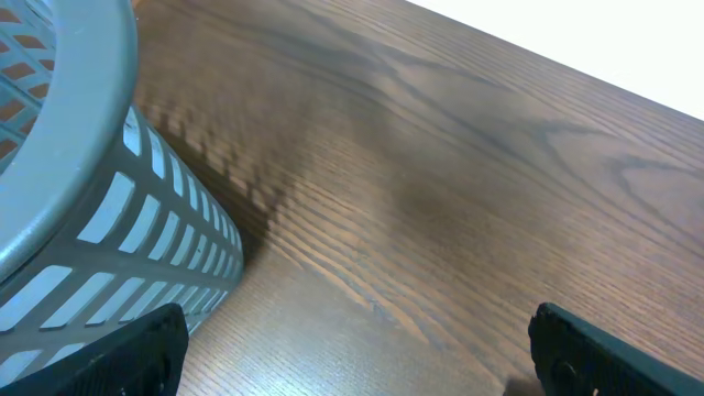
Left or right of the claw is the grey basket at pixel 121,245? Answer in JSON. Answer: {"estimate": "left"}
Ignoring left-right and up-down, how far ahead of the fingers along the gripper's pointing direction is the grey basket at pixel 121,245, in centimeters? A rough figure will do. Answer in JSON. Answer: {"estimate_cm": 5}
